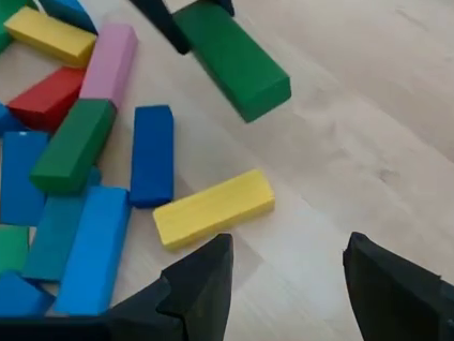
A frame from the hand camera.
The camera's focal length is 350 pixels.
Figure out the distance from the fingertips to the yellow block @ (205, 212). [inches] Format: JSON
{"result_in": 4.3}
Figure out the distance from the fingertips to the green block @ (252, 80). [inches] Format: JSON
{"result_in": 2.9}
